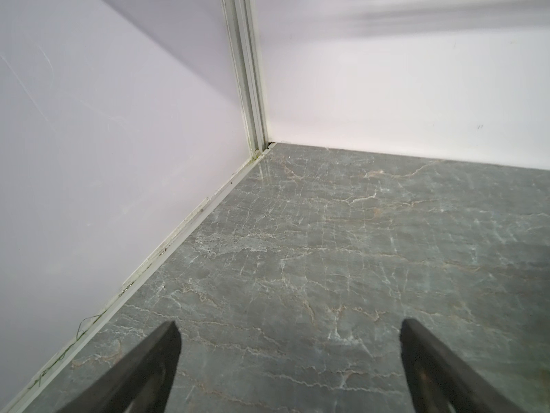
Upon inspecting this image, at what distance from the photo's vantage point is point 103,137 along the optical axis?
0.259m

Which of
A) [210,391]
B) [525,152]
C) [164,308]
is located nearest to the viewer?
[210,391]

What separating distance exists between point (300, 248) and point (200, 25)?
0.340m

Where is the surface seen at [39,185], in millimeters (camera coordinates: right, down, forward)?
(-217, -18, 220)

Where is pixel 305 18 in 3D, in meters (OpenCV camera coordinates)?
(0.051, -0.289, 0.374)

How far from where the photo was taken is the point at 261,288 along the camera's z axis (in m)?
0.237

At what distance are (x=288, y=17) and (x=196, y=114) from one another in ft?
0.718

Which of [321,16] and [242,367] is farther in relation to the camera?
[321,16]

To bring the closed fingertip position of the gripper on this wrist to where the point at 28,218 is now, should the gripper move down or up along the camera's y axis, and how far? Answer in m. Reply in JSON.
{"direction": "up", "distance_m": 0.040}

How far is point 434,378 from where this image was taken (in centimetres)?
7.0

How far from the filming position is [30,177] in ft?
0.702

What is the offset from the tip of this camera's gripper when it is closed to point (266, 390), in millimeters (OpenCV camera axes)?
(-8, 77, 78)

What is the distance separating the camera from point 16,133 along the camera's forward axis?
0.664ft

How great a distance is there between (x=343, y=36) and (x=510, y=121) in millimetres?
277

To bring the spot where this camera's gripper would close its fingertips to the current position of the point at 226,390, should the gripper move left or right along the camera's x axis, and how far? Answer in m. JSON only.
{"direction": "left", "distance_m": 0.039}

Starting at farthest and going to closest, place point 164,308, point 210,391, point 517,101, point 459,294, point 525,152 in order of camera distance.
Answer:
point 525,152 > point 517,101 > point 164,308 > point 459,294 > point 210,391

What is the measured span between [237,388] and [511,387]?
19.1 centimetres

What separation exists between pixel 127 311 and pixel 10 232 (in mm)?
116

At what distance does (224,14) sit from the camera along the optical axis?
1.263 ft

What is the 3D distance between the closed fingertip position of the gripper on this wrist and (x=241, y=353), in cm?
12.2

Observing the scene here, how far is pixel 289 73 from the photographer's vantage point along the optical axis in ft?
1.410

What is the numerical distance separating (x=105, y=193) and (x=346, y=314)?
0.284 metres

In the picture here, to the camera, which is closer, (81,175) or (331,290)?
(331,290)

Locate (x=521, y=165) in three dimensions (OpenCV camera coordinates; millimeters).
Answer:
(371, -58, 335)

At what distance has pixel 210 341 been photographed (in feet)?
0.673

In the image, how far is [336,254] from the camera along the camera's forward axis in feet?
0.842

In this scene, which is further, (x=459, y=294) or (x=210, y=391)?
(x=459, y=294)
